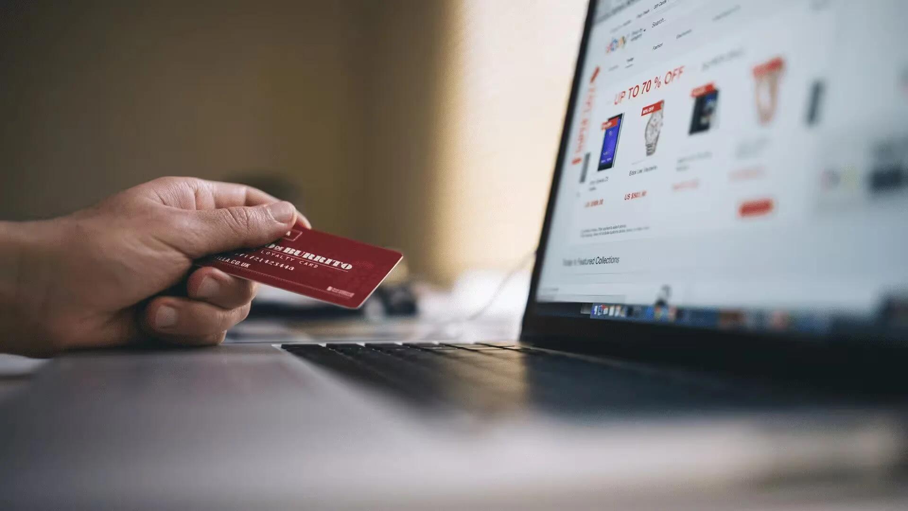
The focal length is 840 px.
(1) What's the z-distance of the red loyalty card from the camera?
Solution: 35.8 cm
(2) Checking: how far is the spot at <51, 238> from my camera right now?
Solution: 33.6 cm
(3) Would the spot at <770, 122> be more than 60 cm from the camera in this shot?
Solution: no
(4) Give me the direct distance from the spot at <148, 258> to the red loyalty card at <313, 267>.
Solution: 6.7 cm
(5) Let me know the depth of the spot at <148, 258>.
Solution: 34.4 cm
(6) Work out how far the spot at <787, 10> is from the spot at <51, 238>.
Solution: 28.6 cm
